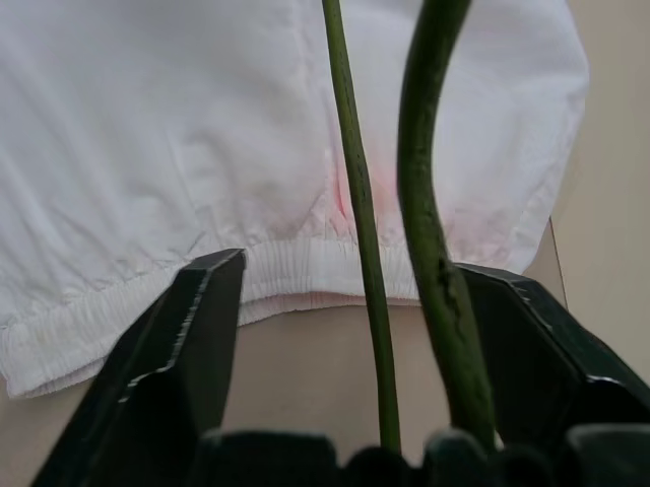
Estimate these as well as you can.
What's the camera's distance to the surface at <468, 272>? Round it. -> 8 cm
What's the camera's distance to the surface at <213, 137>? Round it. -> 18 cm
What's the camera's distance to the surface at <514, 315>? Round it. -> 7 cm
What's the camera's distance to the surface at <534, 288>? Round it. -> 7 cm
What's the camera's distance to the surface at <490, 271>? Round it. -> 8 cm
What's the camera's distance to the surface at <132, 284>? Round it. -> 15 cm
